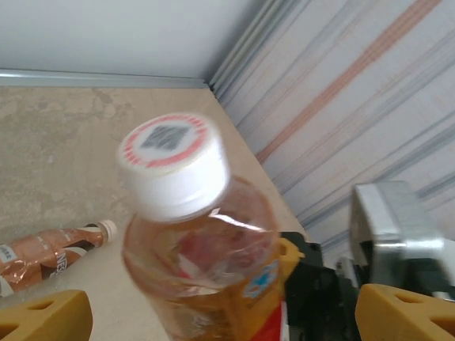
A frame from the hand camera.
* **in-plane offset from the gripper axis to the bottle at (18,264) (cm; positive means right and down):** -22.1, 15.0
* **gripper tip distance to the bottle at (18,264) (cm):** 33.0
